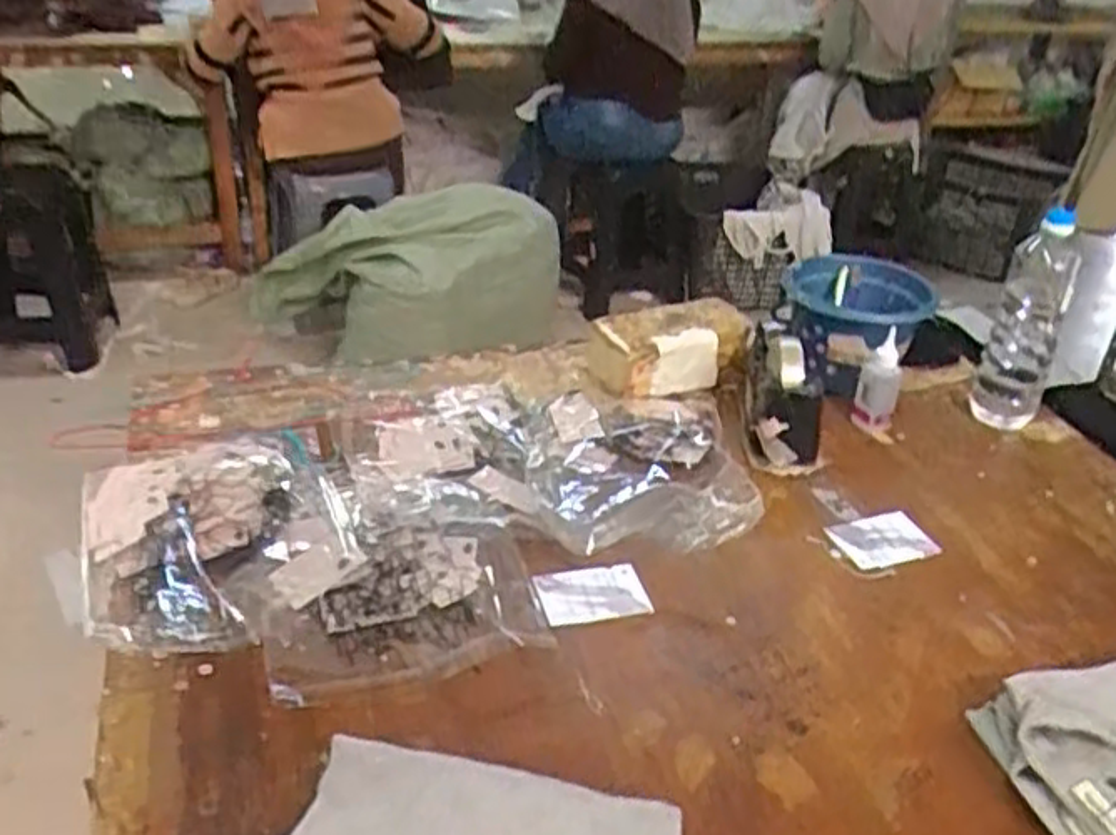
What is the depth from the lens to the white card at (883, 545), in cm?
103.9
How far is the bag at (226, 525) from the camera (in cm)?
95.9
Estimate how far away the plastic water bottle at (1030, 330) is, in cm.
115.8
